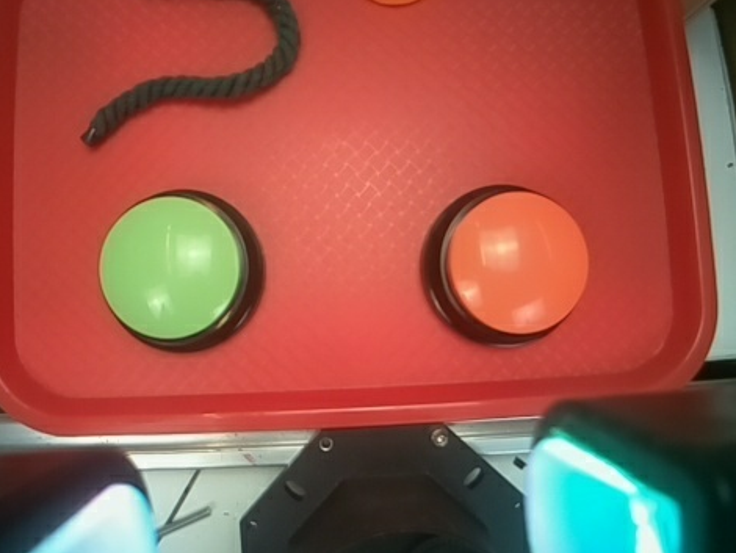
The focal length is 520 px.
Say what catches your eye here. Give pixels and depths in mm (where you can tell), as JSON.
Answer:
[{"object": "dark rope", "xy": [220, 86]}, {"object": "orange button", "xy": [512, 262], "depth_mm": 258}, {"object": "green button", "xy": [176, 271], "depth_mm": 241}]

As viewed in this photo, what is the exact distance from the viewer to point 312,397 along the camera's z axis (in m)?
0.27

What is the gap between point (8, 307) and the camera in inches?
10.47

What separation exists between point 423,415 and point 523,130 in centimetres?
16.9

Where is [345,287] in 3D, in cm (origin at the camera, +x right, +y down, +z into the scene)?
(-1.2, 0.6, 28.1)

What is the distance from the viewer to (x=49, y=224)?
0.901ft

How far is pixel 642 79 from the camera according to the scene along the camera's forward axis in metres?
0.31

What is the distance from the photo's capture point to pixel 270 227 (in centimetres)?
28.2

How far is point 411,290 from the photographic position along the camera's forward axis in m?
0.28

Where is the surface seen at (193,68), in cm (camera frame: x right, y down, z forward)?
(-9.9, -11.8, 28.9)

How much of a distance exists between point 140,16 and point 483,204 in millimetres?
223

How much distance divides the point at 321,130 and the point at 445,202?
80 mm

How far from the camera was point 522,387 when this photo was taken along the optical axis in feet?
0.91

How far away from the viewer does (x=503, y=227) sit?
260mm

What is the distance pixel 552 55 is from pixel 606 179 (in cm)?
7.9
